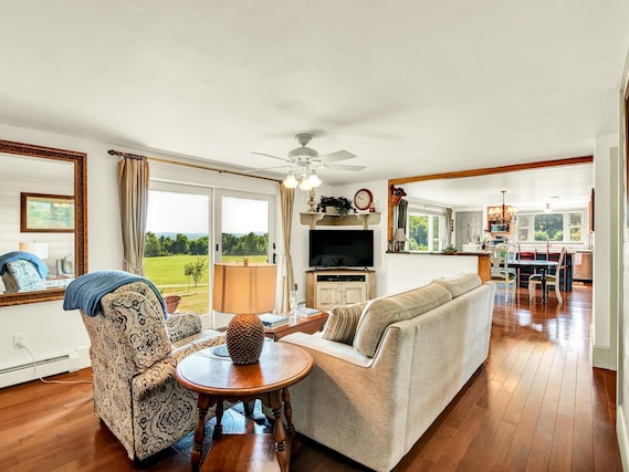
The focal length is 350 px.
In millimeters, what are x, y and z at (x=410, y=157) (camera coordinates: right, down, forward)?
(1188, -970, 4303)

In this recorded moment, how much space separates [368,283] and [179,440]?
4.09 metres

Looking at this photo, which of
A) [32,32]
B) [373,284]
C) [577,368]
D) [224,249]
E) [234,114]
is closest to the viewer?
[32,32]

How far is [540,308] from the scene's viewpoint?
589cm

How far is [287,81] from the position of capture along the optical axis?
7.23 ft

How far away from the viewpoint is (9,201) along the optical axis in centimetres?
309

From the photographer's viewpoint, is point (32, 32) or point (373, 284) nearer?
point (32, 32)

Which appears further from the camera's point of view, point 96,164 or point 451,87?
point 96,164

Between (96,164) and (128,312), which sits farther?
(96,164)

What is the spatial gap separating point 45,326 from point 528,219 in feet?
37.8

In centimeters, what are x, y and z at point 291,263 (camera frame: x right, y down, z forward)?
(-37, 44, 556)

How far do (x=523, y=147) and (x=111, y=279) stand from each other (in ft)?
13.4

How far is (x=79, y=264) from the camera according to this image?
11.2ft

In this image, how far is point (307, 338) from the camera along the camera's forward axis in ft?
7.21

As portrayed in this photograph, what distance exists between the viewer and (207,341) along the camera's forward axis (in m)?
2.23

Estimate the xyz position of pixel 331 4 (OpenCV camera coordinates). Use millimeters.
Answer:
(70, -981, 1476)

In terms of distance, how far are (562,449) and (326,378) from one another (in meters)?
1.49

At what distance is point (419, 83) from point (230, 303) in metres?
1.79

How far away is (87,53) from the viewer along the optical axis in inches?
73.0

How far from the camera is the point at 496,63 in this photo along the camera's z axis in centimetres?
198

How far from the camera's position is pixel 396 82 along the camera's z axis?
2.22m

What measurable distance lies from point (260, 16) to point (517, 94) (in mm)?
1861

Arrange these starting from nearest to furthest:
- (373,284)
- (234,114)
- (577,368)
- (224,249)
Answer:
(234,114) < (577,368) < (224,249) < (373,284)
